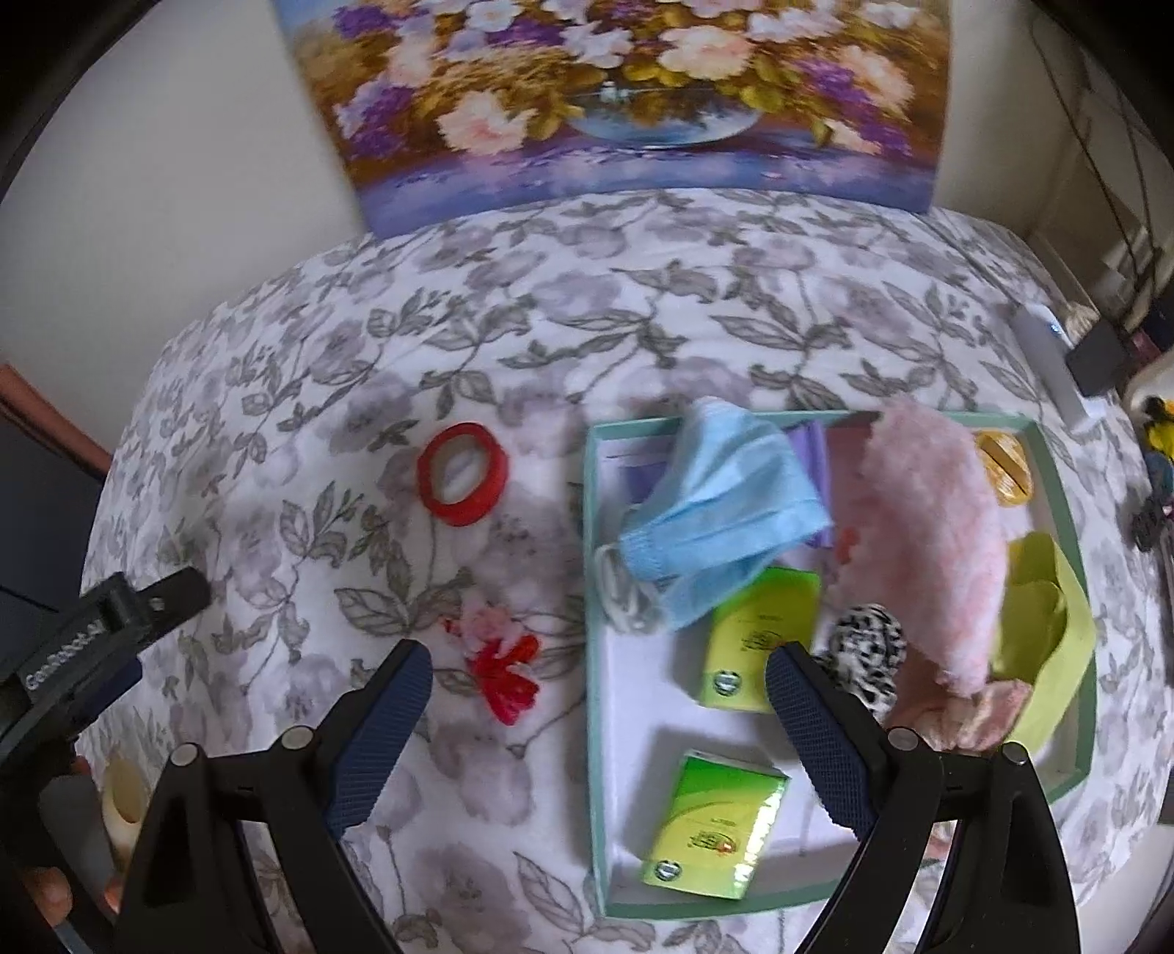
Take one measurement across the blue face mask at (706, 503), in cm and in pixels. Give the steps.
Actual size ≈ 10.3 cm
Edge pixels: (597, 580), (793, 443)
Apparent size = sqrt((793 - 597)^2 + (580 - 443)^2) = 239 px
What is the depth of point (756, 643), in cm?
17.6
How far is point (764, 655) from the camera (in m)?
0.174
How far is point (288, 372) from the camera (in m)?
0.331
